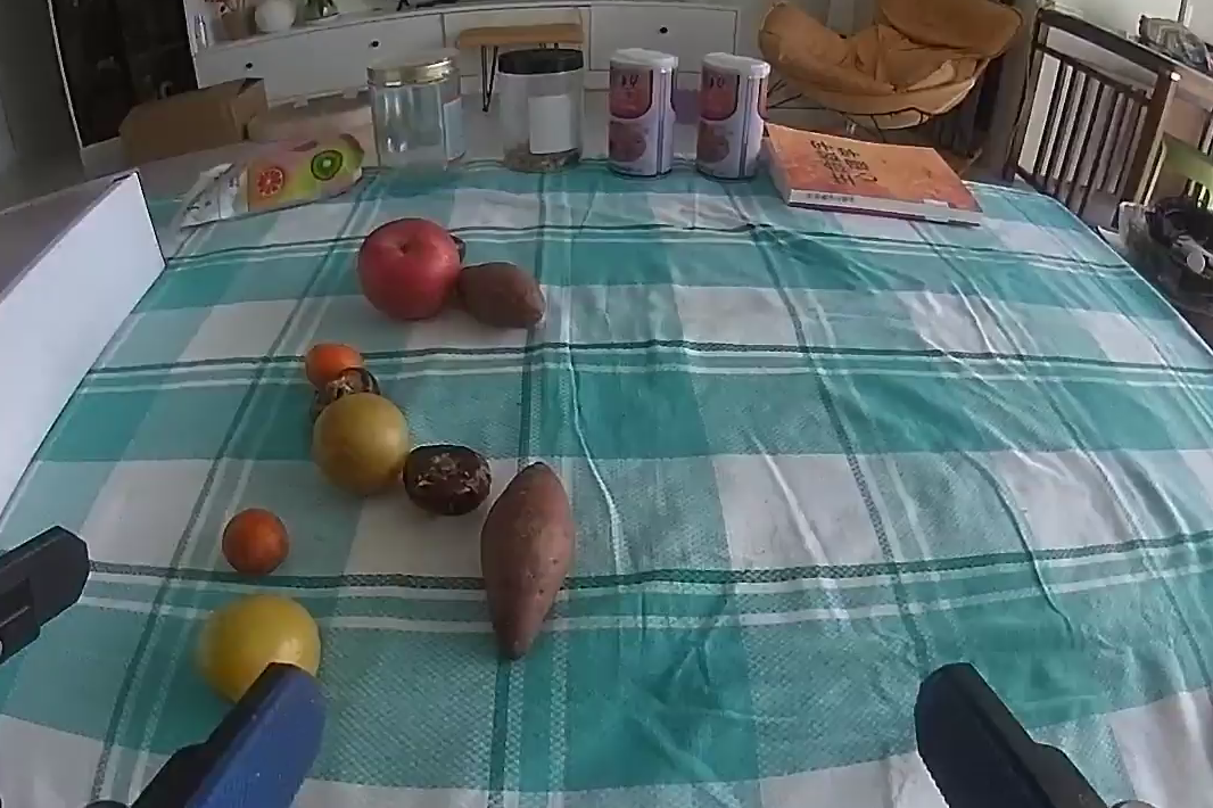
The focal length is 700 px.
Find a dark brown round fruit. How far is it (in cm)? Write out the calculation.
Location: (444, 477)
Edges: (404, 475), (489, 484)
Size in the image = √((489 − 404)² + (484 − 475)²) = 85 px
Physical size ≈ 4.0 cm
Depth = focal length × physical size / size in the image = 700 × 4.0 / 85 = 32.9 cm
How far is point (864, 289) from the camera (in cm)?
49.1
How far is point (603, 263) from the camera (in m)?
0.506
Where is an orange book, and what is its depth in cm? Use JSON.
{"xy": [817, 168], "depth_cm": 60.9}
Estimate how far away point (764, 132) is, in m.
0.664
